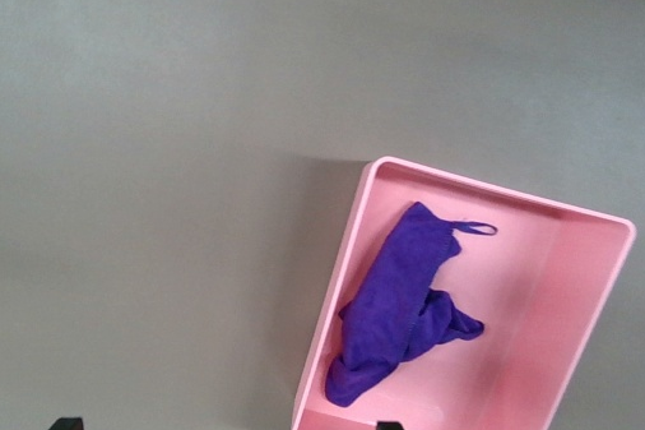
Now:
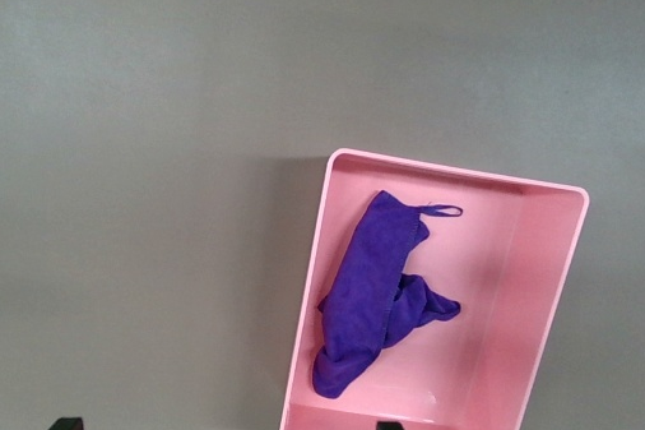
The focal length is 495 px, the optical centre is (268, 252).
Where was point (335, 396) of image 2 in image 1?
[347, 404]
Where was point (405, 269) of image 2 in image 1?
[433, 284]
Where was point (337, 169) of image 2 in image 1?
[377, 176]
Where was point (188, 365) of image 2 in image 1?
[199, 359]
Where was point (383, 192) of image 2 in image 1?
[418, 203]
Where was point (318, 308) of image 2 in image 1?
[338, 314]
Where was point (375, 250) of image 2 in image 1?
[405, 262]
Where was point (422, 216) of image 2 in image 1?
[455, 231]
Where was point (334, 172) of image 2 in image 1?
[375, 180]
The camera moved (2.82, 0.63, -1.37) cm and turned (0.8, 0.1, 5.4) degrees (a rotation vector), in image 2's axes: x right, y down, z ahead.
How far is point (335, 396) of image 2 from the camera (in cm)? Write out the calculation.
Match in image 1: (347, 404)
Lens distortion: small
With the camera's turn undone = (347, 404) rotated by (-0.8, -0.1, -5.4) degrees = (361, 403)
Parallax in x = 361 - 335 = 26 px
Pixels from centre = 361 - 268 = 93 px
Depth = (focal length * move right - pixels from centre * move ahead) / parallax = (495 * 2.82 - 93 * (-1.37)) / 26 = (1395.9 - (-127.41)) / 26 = 1523.31 / 26 = 58.6 cm
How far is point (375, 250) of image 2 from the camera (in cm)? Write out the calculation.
Match in image 1: (405, 262)
Lens distortion: small
With the camera's turn undone = (405, 262) rotated by (-0.8, -0.1, -5.4) degrees = (405, 256)
Parallax in x = 405 - 375 = 30 px
Pixels from centre = 405 - 268 = 137 px
Depth = (focal length * move right - pixels from centre * move ahead) / parallax = (495 * 2.82 - 137 * (-1.37)) / 30 = (1395.9 - (-187.69)) / 30 = 1583.59 / 30 = 52.8 cm
